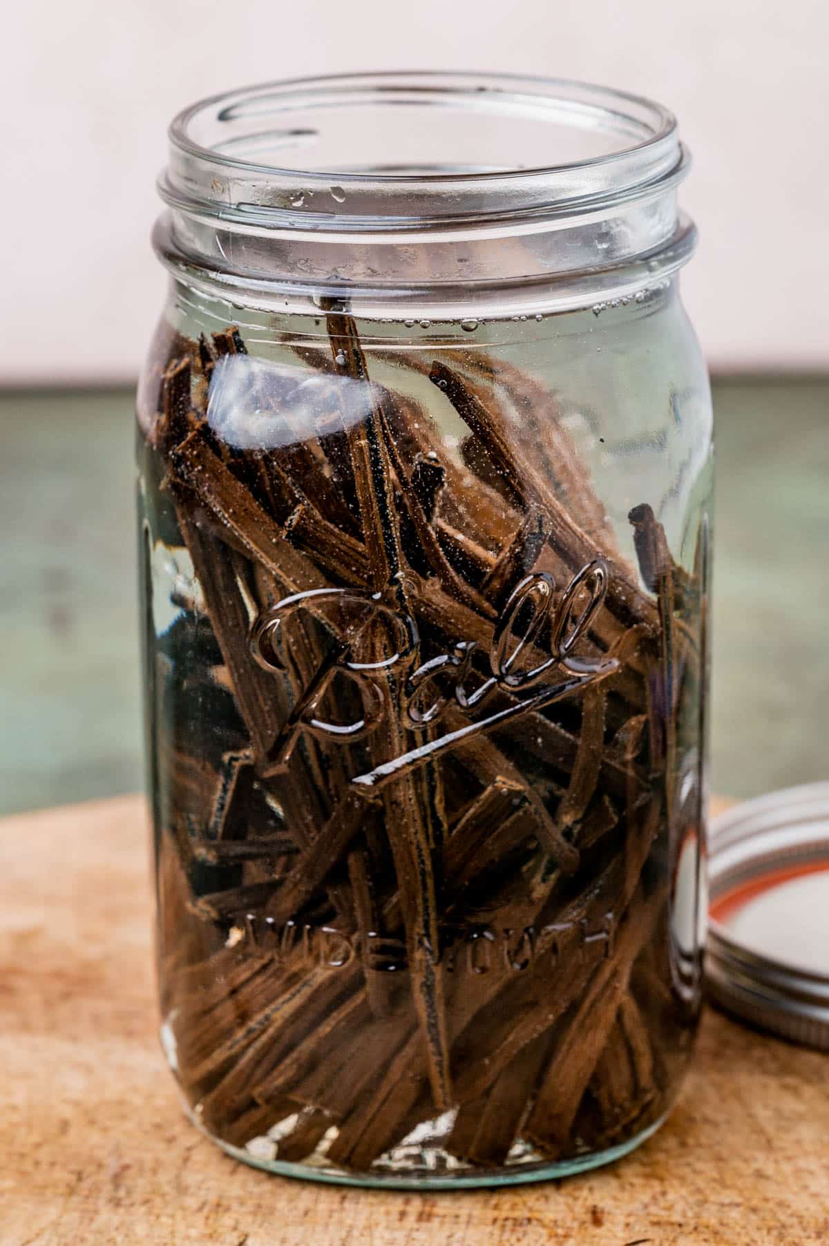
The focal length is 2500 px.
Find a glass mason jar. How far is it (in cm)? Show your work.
Pixel: (423, 627)
Opposite edges: (415, 74), (430, 1180)
Size in pixels = sqrt((430 - 415)^2 + (1180 - 74)^2) = 1106 px
Real size: about 17.0 cm
Depth = focal length * real size / size in pixels = 2500 * 17.0 / 1106 = 38.4 cm
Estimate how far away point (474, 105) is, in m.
0.431
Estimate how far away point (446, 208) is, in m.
0.366
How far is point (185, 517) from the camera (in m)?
0.384
